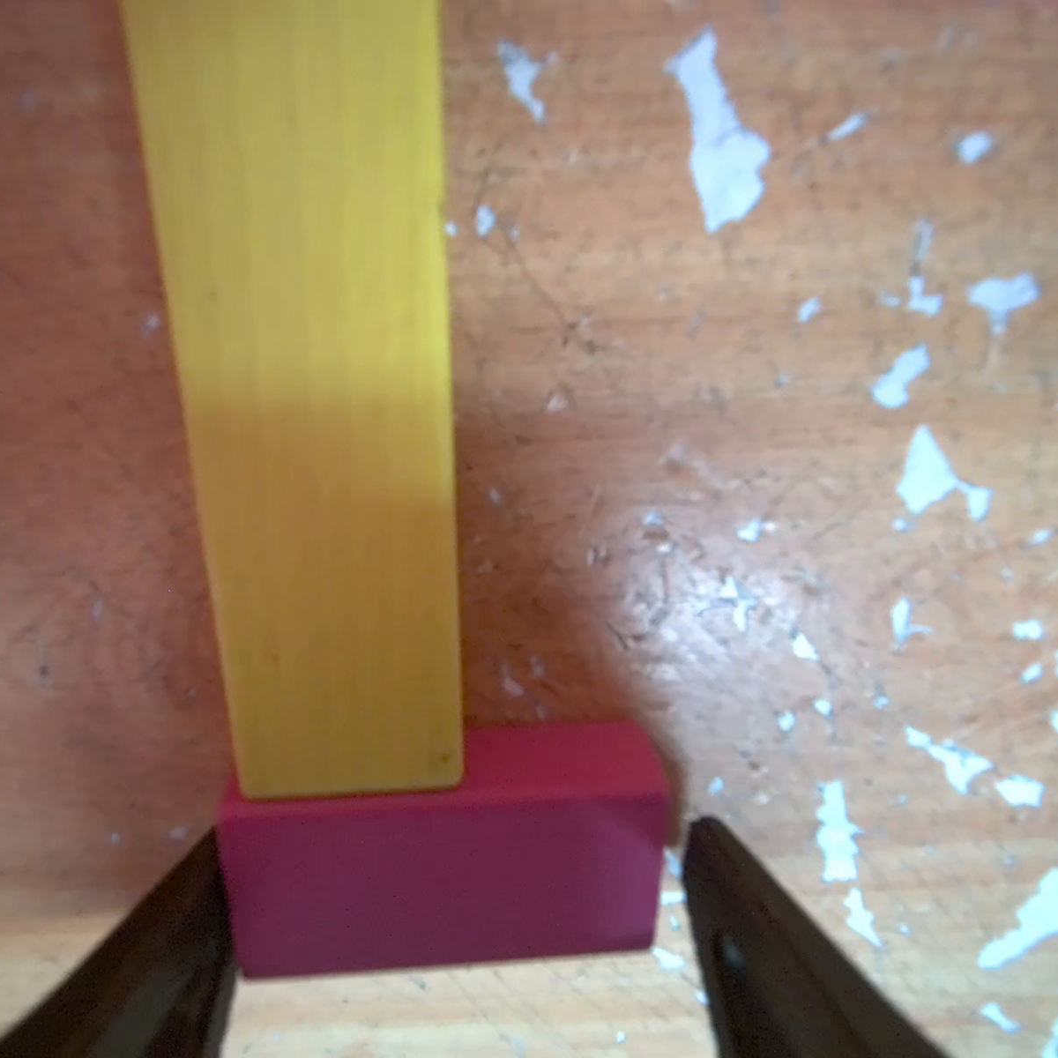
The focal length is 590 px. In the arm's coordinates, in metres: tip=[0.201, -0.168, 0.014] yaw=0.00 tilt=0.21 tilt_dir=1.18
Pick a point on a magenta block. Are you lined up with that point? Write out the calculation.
Magenta block: pixel (441, 852)
Going straight down, the gripper lands at: (459, 848)
Error right in the picture ≈ -0.003 m
Error up in the picture ≈ 0.011 m
Picture right, in the arm's axes = (cos(yaw), sin(yaw)) = (cos(0.00), sin(0.00)) = (1.000, 0.000)
Picture up, in the arm's axes = (-sin(yaw), cos(yaw)) = (0.000, 1.000)
Move = error right · picture right + error up · picture up = -0.003 · (1.000, 0.000) + 0.011 · (0.000, 1.000) = (-0.003, 0.011) m
New position = tip + move = (0.201, -0.168) + (-0.003, 0.011) = (0.198, -0.157) m
Length of the move = √((-0.003)² + 0.011²) = 0.011 m
Lined up (within 0.02 m)? 0.011 < 0.02, so yes
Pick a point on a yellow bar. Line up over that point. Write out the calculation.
Yellow bar: pixel (317, 392)
Going straight down, the gripper lands at: (459, 848)
Error right in the picture ≈ -0.015 m
Error up in the picture ≈ 0.069 m
Picture right, in the arm's axes = (cos(yaw), sin(yaw)) = (cos(0.00), sin(0.00)) = (1.000, 0.000)
Picture up, in the arm's axes = (-sin(yaw), cos(yaw)) = (0.000, 1.000)
Move = error right · picture right + error up · picture up = -0.015 · (1.000, 0.000) + 0.069 · (0.000, 1.000) = (-0.015, 0.069) m
New position = tip + move = (0.201, -0.168) + (-0.015, 0.069) = (0.186, -0.099) m
Length of the move = √((-0.015)² + 0.069²) = 0.071 m
Lined up before moving (within 0.02 m)? 0.071 ≥ 0.02, so no
